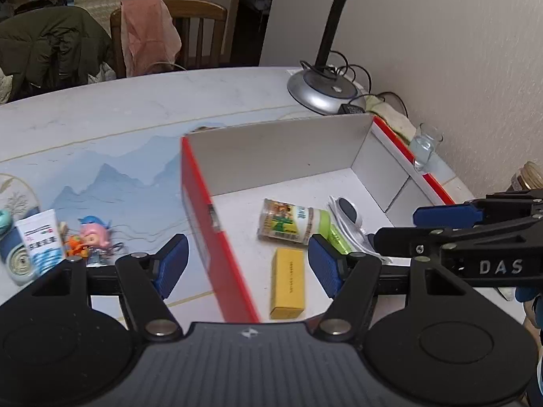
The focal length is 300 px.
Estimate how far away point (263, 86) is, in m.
0.617
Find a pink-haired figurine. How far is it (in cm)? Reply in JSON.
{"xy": [93, 238], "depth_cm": 28.2}
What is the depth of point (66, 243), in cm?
27.2
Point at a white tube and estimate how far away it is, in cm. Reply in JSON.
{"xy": [41, 239], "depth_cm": 25.7}
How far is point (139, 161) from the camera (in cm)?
41.1
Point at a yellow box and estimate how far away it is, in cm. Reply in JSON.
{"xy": [287, 283], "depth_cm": 28.0}
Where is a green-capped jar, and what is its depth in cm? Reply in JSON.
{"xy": [294, 220], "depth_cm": 32.6}
